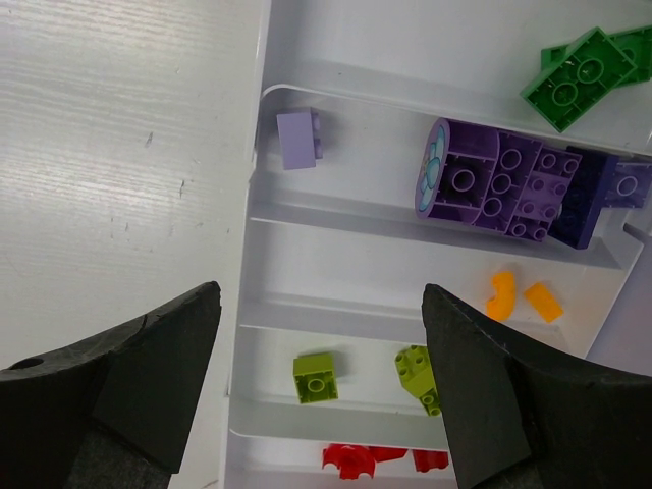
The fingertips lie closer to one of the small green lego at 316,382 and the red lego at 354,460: the small green lego.
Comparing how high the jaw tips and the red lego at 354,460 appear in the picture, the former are higher.
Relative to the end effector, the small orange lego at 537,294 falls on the right.
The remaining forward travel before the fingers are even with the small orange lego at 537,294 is 0.088 meters.
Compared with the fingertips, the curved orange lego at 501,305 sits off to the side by 0.130 meters to the right.
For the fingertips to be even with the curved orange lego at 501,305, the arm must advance 0.076 meters.
